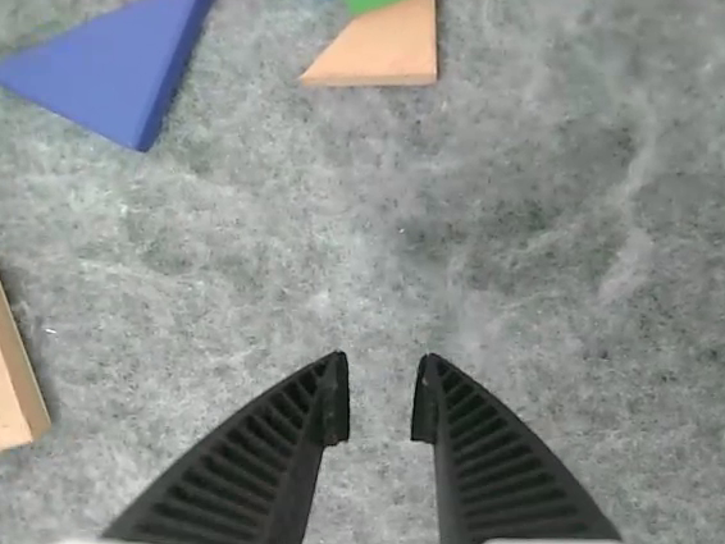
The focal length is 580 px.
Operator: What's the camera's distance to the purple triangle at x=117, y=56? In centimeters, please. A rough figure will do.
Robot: Roughly 15cm.
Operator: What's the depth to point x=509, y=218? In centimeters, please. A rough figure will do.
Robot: 15cm or so.
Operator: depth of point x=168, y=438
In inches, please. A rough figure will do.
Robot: 7in, roughly.
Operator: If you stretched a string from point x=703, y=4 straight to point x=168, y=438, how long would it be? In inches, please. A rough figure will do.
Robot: Roughly 7in in a straight line.
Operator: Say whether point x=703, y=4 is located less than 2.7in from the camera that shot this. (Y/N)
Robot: N
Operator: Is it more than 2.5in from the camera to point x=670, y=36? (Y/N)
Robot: Y
